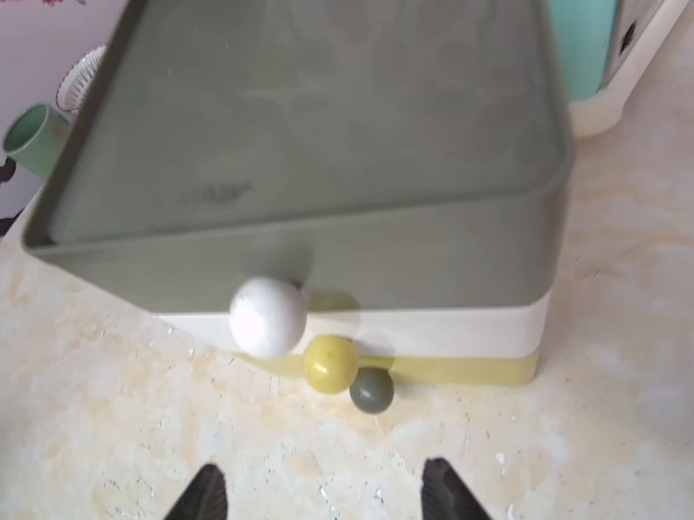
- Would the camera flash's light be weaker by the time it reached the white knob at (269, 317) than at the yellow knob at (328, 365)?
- no
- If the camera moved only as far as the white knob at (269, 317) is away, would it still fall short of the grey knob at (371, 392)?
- yes
